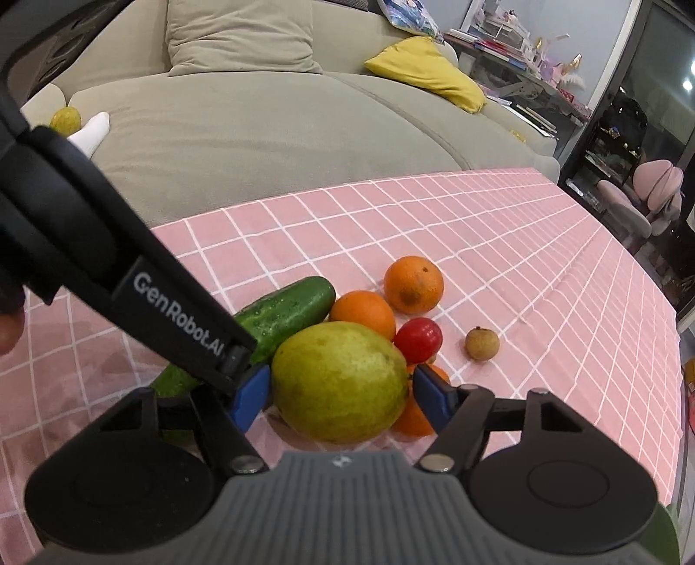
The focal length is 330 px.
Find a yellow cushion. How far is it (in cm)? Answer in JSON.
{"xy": [413, 61], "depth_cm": 96.7}
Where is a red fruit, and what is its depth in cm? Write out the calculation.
Pixel: (418, 338)
Edges: (407, 322), (431, 357)
Apparent size = √((431 - 407)² + (357 - 322)²) = 42 px
Actual size ≈ 2.6 cm
Distance from the camera = focal length · actual size / apparent size = 330 · 2.6 / 42 = 20.4 cm
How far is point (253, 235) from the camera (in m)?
0.271
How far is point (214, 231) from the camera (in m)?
0.263
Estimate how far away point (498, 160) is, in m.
0.727
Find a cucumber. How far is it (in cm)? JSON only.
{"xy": [300, 304], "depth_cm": 18.9}
